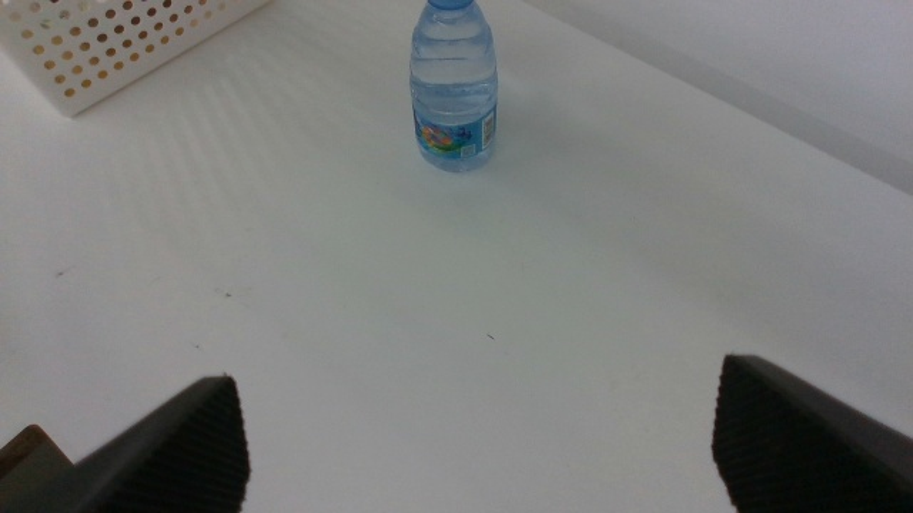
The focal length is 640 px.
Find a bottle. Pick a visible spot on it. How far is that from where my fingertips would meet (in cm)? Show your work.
Where the fingertips would meet: at (485, 433), depth ≈ 11.9 cm
Bottle: at (454, 89), depth ≈ 46.4 cm
Ahead = object depth − fingertip depth = 46.4 − 11.9 = 34.5 cm
Right of the fingertips ≈ -0.1 cm
Down from the fingertips ≈ -15.5 cm
Straight-line distance = √(ahead² + right² + down²) = √(34.5² + (-0.1)² + (-15.5)²) = 37.8 cm
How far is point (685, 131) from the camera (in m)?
0.566
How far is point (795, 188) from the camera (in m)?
0.533
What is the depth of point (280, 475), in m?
0.414
